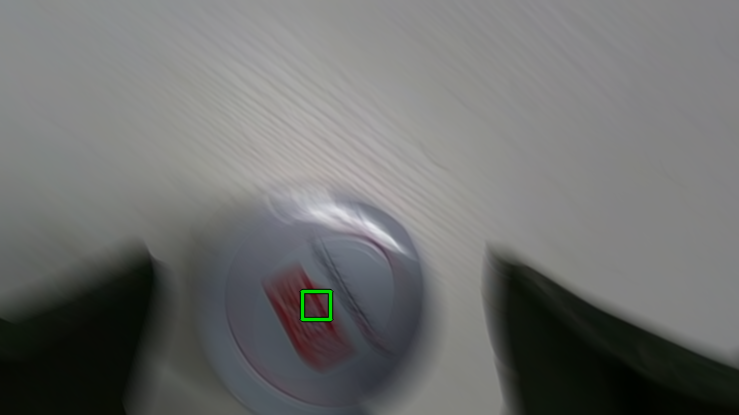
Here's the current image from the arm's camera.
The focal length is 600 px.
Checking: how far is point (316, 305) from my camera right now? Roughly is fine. 149 mm
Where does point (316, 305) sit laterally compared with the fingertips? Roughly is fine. Left: 2 mm
